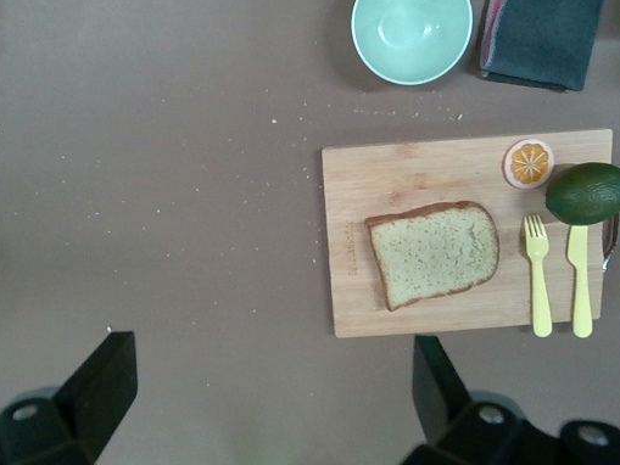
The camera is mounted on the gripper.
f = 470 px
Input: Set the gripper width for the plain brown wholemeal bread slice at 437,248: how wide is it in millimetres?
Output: The span of the plain brown wholemeal bread slice at 437,248 from edge to edge is 141 mm.
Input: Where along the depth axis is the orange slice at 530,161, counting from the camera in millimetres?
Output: Relative to the camera, the orange slice at 530,161 sits at a depth of 533 mm.
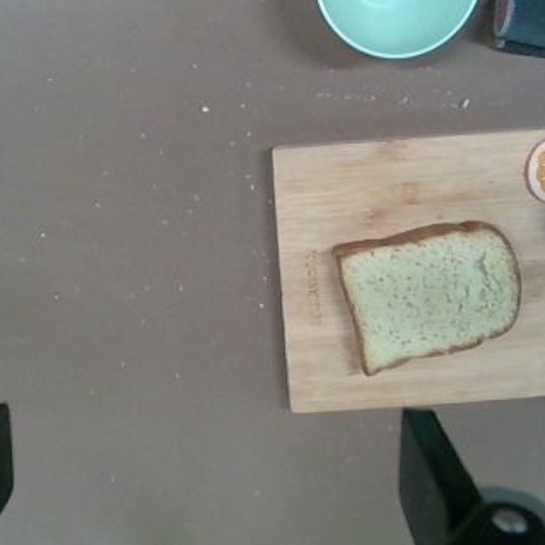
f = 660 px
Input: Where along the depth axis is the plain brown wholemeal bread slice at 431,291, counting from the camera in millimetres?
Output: Relative to the camera, the plain brown wholemeal bread slice at 431,291 sits at a depth of 545 mm.
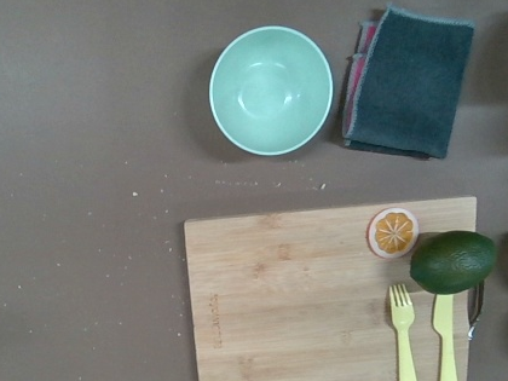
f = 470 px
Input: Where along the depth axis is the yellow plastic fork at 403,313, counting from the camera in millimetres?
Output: Relative to the camera, the yellow plastic fork at 403,313 sits at a depth of 538 mm.
